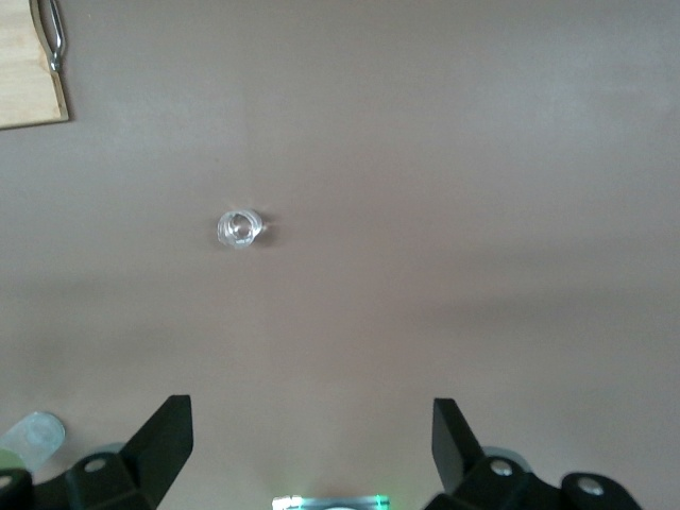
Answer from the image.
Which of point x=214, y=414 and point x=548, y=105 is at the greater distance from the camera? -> point x=214, y=414
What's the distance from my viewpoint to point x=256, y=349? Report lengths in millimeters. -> 631
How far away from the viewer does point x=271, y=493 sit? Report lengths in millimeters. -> 691
